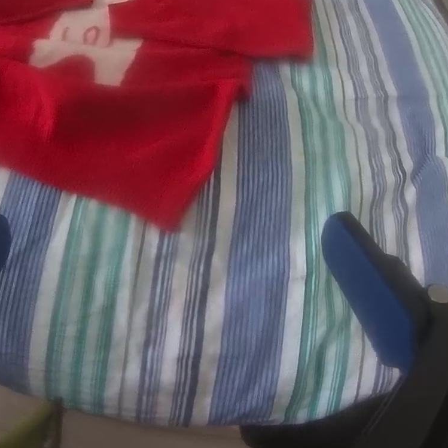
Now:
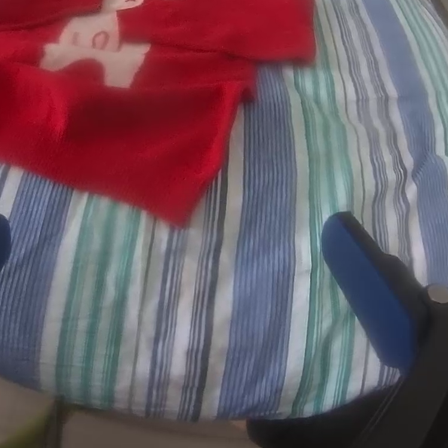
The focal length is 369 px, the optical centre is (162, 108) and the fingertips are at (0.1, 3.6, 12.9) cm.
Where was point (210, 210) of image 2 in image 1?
[202, 214]
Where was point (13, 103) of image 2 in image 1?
[1, 101]
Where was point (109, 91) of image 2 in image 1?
[99, 88]
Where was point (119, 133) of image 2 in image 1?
[109, 132]
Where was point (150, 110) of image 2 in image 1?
[141, 108]
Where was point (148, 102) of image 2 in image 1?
[139, 100]
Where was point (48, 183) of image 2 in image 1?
[35, 184]
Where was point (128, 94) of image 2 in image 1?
[118, 92]
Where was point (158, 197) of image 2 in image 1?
[149, 200]
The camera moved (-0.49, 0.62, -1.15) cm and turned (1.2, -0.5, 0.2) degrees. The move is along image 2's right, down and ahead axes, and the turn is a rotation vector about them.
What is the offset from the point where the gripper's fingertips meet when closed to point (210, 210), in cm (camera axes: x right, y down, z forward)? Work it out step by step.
Match in image 1: (202, 214)
Lens distortion: small
With the camera's turn undone = (202, 214) rotated by (-1.2, 0.5, -0.2) degrees = (206, 222)
Shift in y = 222 - 210 = 12 px
Pixels from centre = 222 - 108 = 114 px
Depth = (focal length · move down - pixels from centre · move ahead) / shift = (369 · 0.62 - 114 · (-1.15)) / 12 = (228.78 - (-131.1)) / 12 = 359.88 / 12 = 30.0 cm
Right of the camera ≈ 4.0 cm
Down from the camera ≈ 8.6 cm
From the fingertips = (right, down, depth) - fingertips = (4.0, 8.6, 30.0) - (0.1, 3.6, 12.9) = (3.9, 5.0, 17.1) cm
Would closing now pinch that exact spot? no
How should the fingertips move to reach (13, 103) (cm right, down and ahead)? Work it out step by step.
Match in image 1: (1, 101)
Lens distortion: too large to triangulate
Depth by eye ≈ 34.5 cm
Right of the camera ≈ -14.8 cm
Down from the camera ≈ -0.6 cm
From the fingertips = (right, down, depth) - fingertips = (-14.8, -0.6, 34.5) - (0.1, 3.6, 12.9) = (-14.9, -4.2, 21.6) cm
Would closing now pinch that exact spot? no
